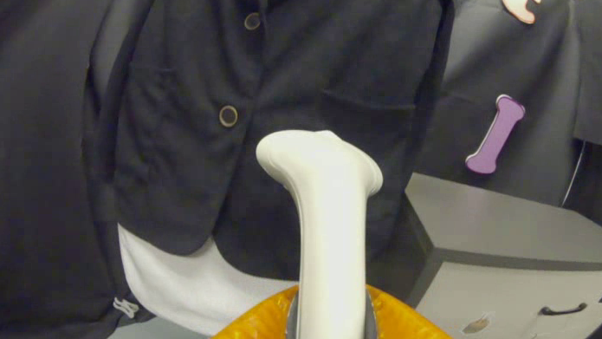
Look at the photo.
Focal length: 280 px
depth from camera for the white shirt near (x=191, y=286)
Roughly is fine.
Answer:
31 cm.
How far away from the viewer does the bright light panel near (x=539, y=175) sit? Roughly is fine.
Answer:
No bright light panel in view, so I can't say.
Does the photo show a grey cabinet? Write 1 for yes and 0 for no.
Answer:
1
